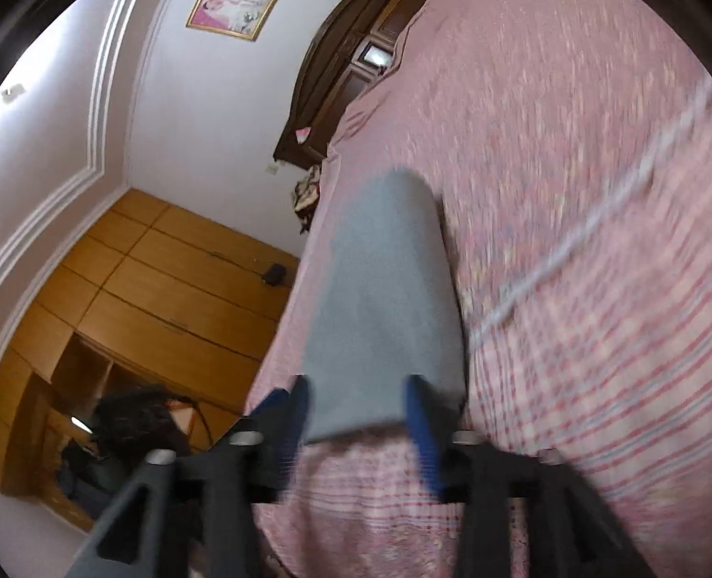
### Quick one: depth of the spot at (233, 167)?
2.5 m.

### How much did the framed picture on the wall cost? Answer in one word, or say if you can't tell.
Unknown; the photo can't show its price.

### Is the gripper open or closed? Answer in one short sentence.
The gripper is open.

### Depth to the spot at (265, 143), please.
2.3 m.

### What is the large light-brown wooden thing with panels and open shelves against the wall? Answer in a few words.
A wooden wardrobe

